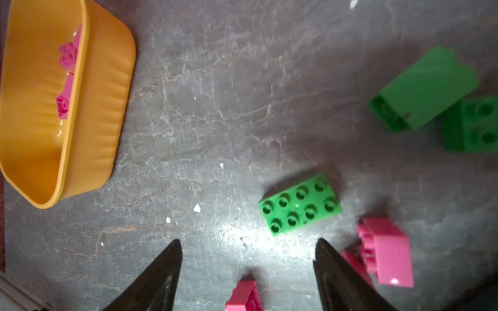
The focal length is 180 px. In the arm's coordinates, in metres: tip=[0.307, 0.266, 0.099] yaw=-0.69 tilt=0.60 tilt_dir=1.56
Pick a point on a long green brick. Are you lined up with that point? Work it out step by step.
Long green brick: pixel (299, 205)
Going straight down, the gripper lands at: (273, 210)
Error right in the image: about 0.023 m
Error up in the image: about 0.007 m
Image right, in the arm's axes = (cos(yaw), sin(yaw)) = (cos(-0.69), sin(-0.69)) = (0.771, -0.637)
Image up, in the arm's axes = (-sin(yaw), cos(yaw)) = (0.637, 0.771)
Move = error right * image right + error up * image up = 0.023 * (0.771, -0.637) + 0.007 * (0.637, 0.771) = (0.022, -0.009) m
Goal = tip + move = (0.307, 0.266) + (0.022, -0.009) = (0.329, 0.257) m
Length of the move = sqrt(0.022^2 + (-0.009)^2) = 0.024 m
Lined up (within 0.02 m)? 0.024 >= 0.02, so no
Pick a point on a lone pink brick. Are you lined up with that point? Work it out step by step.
Lone pink brick: pixel (244, 295)
Going straight down, the gripper lands at: (273, 210)
Error right in the image: about -0.028 m
Error up in the image: about -0.080 m
Image right, in the arm's axes = (cos(yaw), sin(yaw)) = (cos(-0.69), sin(-0.69)) = (0.771, -0.637)
Image up, in the arm's axes = (-sin(yaw), cos(yaw)) = (0.637, 0.771)
Move = error right * image right + error up * image up = -0.028 * (0.771, -0.637) + (-0.080) * (0.637, 0.771) = (-0.073, -0.044) m
Goal = tip + move = (0.307, 0.266) + (-0.073, -0.044) = (0.234, 0.222) m
Length of the move = sqrt((-0.073)^2 + (-0.044)^2) = 0.085 m
Lined up (within 0.02 m)? 0.085 >= 0.02, so no
